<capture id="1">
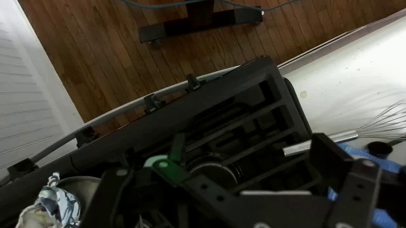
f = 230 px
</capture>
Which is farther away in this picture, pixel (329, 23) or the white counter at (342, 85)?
pixel (329, 23)

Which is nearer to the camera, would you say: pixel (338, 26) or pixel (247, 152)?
pixel (247, 152)

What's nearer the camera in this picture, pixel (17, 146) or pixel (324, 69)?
pixel (324, 69)

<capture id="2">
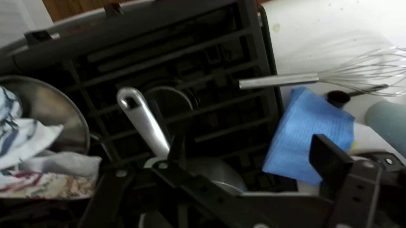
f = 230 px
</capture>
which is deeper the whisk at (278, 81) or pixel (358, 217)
the whisk at (278, 81)

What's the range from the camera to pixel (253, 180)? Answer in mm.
459 millimeters

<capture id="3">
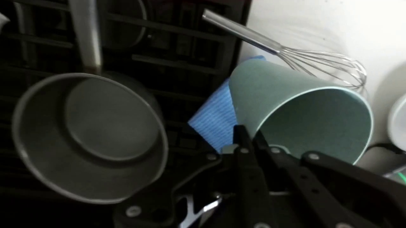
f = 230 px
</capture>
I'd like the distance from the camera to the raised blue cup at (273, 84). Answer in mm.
171 millimeters

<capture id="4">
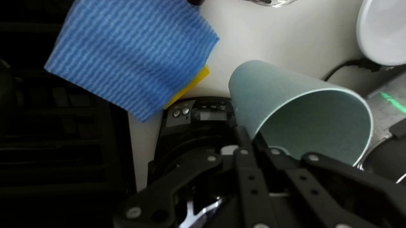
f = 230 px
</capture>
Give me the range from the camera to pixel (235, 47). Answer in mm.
318 millimeters

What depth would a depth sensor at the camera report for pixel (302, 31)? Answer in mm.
316 millimeters

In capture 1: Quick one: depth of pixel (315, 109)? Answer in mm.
415 millimeters

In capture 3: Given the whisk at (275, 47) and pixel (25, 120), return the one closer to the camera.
pixel (25, 120)

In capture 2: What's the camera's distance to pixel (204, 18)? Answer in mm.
369 millimeters

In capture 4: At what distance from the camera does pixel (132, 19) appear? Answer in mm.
251 millimeters

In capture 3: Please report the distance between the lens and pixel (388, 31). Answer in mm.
386 millimeters

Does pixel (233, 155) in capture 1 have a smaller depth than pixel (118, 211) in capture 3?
no

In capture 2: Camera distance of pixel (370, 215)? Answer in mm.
75 millimeters

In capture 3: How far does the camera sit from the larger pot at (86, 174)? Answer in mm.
381 millimeters

